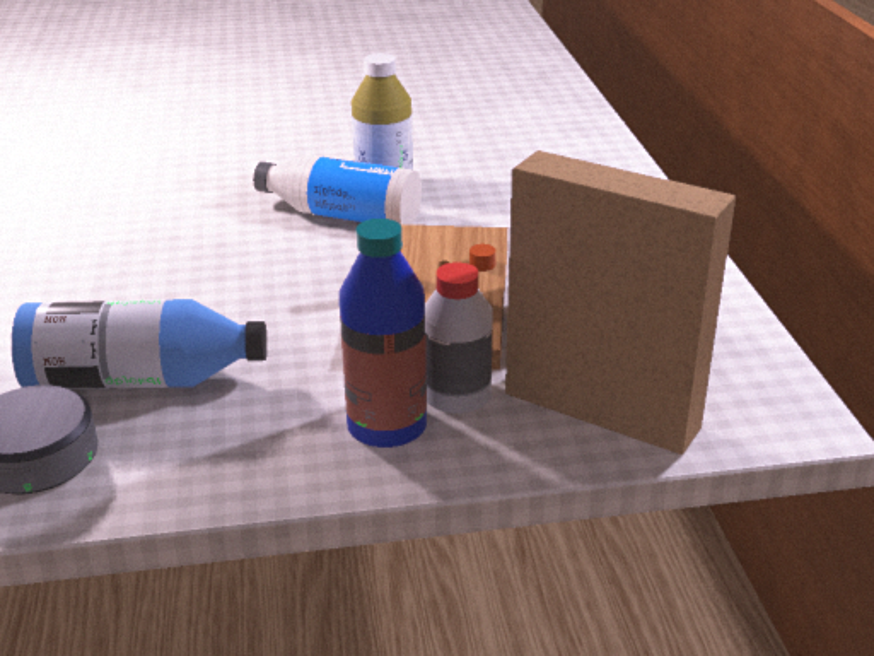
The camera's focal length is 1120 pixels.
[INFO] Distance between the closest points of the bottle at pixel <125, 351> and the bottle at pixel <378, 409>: 74 mm
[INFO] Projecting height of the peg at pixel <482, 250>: 15 mm
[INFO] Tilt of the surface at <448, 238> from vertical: 90°
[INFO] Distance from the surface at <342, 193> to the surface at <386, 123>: 85 mm
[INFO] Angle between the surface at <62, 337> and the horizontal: 46°
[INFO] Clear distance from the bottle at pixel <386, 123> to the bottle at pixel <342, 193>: 10 mm
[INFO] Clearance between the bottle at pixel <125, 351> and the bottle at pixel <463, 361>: 119 mm
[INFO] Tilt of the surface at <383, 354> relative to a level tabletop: 90°
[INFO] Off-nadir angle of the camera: 58°
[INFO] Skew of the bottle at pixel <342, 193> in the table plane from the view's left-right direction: 20°
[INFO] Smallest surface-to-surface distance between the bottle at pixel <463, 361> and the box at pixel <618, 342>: 10 mm
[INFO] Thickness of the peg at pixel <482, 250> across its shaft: 23 mm
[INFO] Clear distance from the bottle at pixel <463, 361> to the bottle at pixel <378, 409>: 8 mm
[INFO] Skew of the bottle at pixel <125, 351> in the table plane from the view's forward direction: 89°
